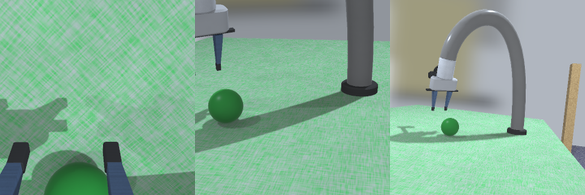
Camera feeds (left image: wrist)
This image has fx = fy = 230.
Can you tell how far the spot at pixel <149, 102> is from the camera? 9.1 inches
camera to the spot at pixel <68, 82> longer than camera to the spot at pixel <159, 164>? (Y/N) N
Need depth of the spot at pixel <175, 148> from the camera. 9.9 inches
